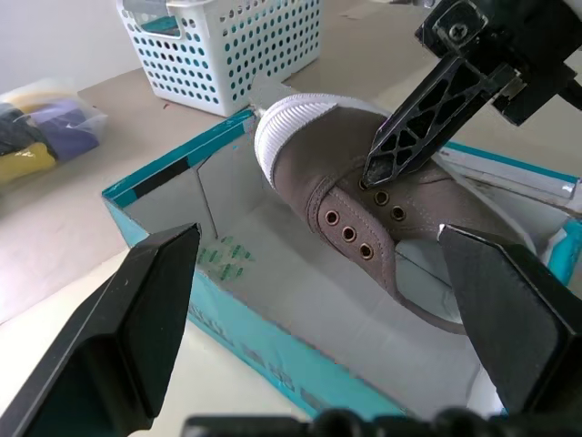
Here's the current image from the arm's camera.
- dist the spot at pixel [496, 191] to the spot at pixel [556, 56] (inches): 4.5
- the spot at pixel [359, 184] range from camera (inches): 6.8
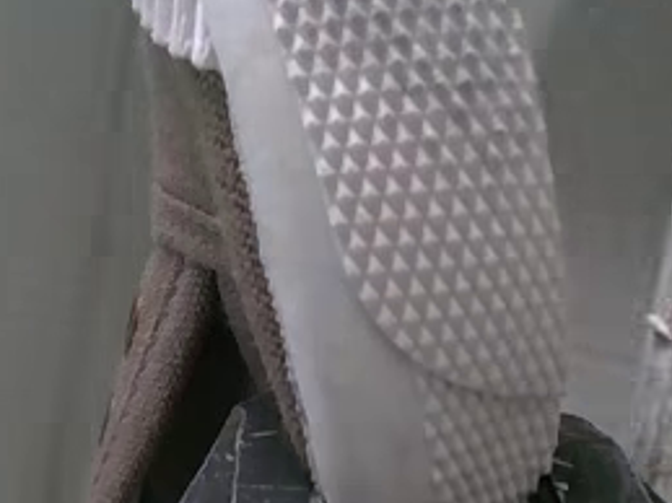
- dist the spot at pixel [553, 359] to the spot at pixel [348, 16] (inches): 1.0
- the spot at pixel [348, 16] range from camera (inches): 2.6
